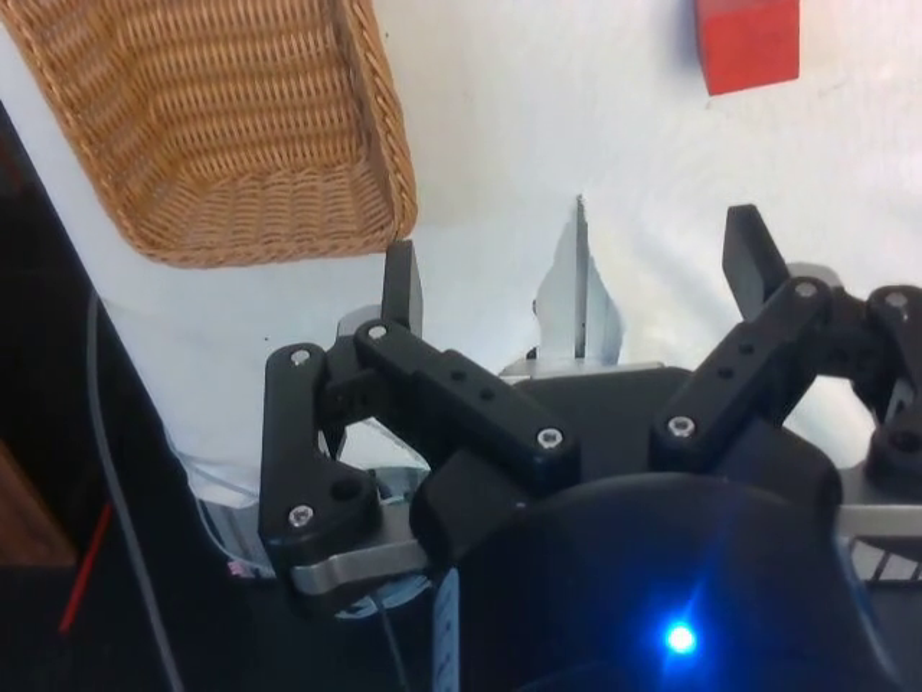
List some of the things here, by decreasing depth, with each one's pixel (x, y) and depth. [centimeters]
- brown wicker basket: [212, 133], 57.6 cm
- red block: [742, 43], 47.4 cm

